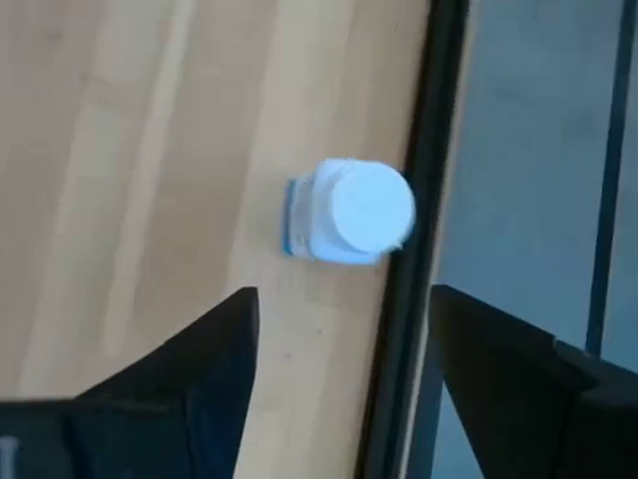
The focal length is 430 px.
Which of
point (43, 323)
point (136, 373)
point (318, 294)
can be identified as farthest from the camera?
point (318, 294)

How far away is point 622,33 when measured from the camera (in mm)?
1479

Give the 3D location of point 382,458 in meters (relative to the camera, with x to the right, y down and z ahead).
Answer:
(0.039, 0.134, 0.264)

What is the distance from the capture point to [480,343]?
0.268ft

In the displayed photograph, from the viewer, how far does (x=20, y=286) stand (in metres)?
0.212

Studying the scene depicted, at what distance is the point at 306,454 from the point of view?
25.9 cm

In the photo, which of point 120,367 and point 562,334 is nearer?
point 120,367

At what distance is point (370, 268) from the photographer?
27.5cm

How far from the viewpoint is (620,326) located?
1479mm

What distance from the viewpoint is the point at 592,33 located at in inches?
56.30

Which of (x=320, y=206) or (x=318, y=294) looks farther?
(x=318, y=294)

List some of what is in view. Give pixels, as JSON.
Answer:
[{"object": "black frame bar", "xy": [412, 228]}]

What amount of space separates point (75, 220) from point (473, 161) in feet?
3.994

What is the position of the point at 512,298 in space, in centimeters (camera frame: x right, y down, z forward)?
(58.2, 17.8, 130.9)

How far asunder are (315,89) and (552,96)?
4.521 ft

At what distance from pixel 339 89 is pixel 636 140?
166.4 cm

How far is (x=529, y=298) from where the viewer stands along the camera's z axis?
133.1cm

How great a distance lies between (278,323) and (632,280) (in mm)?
1667
